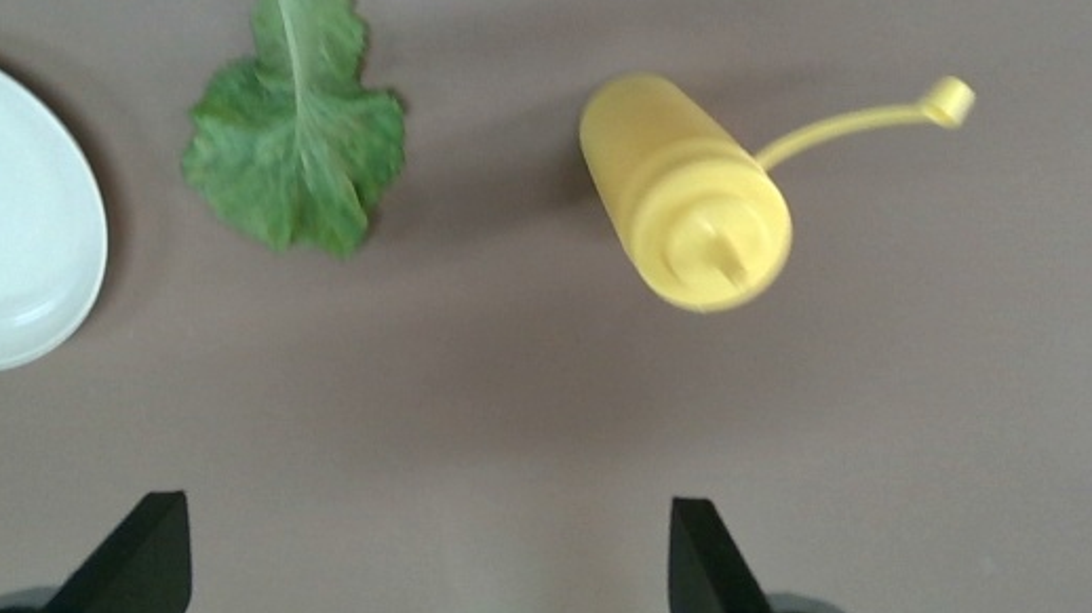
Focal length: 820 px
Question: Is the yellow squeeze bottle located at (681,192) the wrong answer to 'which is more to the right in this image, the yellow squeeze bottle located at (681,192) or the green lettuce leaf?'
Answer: no

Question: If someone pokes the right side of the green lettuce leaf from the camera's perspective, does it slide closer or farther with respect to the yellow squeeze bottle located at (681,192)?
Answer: farther

